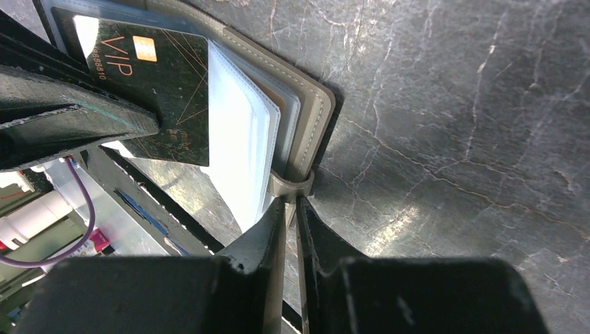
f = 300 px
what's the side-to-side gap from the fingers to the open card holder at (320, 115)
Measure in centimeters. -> right 1.1cm
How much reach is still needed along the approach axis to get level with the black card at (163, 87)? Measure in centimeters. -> 4.3cm
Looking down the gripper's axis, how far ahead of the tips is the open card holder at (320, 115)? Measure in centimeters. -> 0.7cm
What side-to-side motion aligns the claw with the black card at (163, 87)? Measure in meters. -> left 0.063m
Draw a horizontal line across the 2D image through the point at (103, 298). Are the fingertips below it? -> no
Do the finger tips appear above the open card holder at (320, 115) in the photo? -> no
